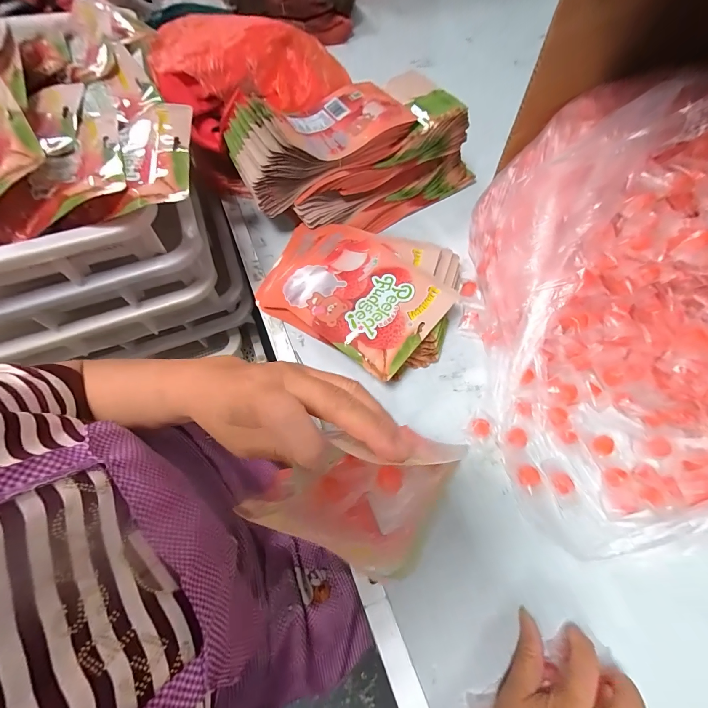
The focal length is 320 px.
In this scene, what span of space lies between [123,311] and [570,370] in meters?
0.579

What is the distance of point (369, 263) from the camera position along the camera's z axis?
0.442 metres

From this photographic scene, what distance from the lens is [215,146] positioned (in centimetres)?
49.8

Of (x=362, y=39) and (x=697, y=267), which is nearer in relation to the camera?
(x=697, y=267)

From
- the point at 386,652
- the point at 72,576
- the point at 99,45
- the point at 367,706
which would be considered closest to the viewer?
the point at 72,576

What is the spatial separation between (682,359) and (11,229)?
29.87 inches

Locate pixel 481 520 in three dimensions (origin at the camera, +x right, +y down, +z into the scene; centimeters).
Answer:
(13.9, 18.3, 34.8)

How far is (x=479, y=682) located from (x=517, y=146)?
2.009 ft

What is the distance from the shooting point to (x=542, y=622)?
0.304 m

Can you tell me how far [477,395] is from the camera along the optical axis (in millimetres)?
404

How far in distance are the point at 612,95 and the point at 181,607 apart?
0.640 metres

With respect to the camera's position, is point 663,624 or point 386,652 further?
point 663,624

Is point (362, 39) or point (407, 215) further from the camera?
point (362, 39)

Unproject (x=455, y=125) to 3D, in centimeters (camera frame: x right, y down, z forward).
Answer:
(15.1, -33.9, 47.3)

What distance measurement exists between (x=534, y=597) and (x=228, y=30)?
0.872 meters

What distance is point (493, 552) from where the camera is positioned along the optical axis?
13.16 inches

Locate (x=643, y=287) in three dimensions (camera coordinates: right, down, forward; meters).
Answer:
(0.332, -0.077, 0.365)

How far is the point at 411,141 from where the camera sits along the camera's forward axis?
0.480 m

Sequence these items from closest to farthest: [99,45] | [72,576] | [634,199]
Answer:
1. [72,576]
2. [634,199]
3. [99,45]

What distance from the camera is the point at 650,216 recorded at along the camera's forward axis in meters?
0.350

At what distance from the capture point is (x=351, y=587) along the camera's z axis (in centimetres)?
37.8

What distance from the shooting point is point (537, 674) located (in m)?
0.266

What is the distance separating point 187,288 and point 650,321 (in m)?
0.603
